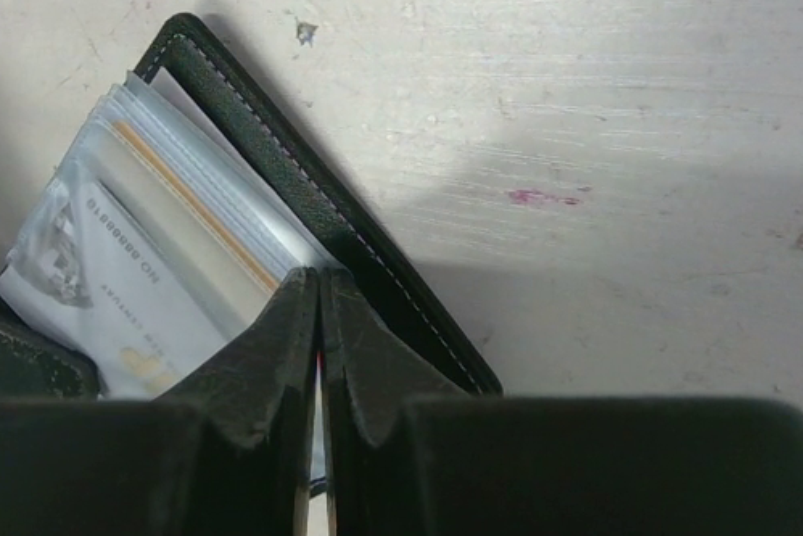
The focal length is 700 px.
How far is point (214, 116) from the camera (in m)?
0.146
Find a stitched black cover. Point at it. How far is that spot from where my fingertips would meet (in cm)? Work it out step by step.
Where the fingertips would meet: pixel (320, 281), depth ≈ 14.9 cm
Stitched black cover: pixel (185, 52), depth ≈ 14.5 cm
Forward = object depth - fingertip depth = 14.5 - 14.9 = -0.4 cm
Right of the fingertips ≈ -2.8 cm
Down from the fingertips ≈ -4.8 cm
Straight-line distance = sqrt(forward^2 + right^2 + down^2) = sqrt((-0.4)^2 + (-2.8)^2 + (-4.8)^2) = 5.6 cm
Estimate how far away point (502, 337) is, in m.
0.138
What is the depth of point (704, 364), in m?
0.119
